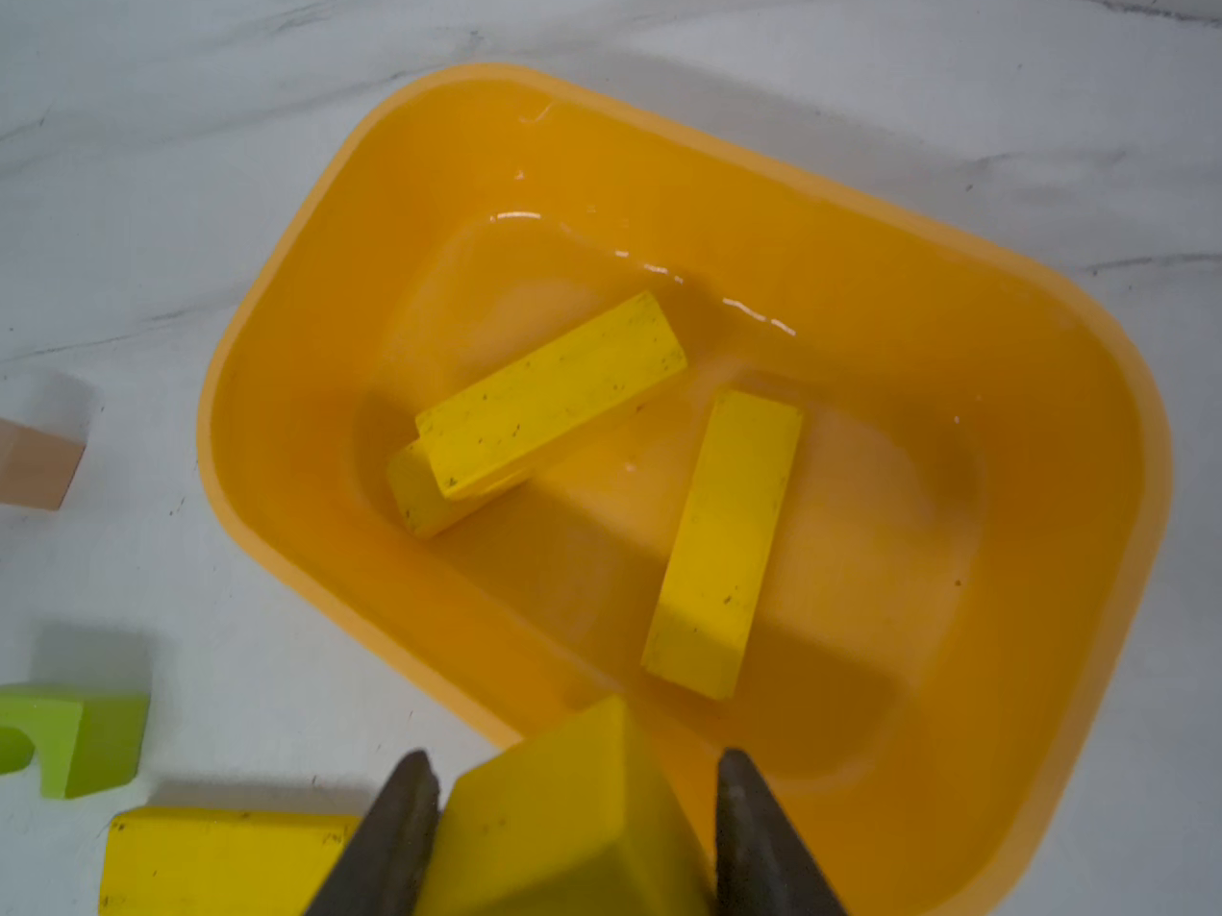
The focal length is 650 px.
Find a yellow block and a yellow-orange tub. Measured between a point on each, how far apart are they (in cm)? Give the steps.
Yellow block: pixel (554, 875), depth ~ 6.9 cm
Yellow-orange tub: pixel (1072, 315), depth ~ 15.9 cm
Offset across the image ~ 14.4 cm
Depth offset = 15.9 - 6.9 = 9.0 cm
Straight-line distance = sqrt(offset across the image**2 + depth offset**2) = sqrt(14.4**2 + 9.0**2) = 17.0 cm
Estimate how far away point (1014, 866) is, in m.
0.137
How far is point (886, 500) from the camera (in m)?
0.216
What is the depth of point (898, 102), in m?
0.253
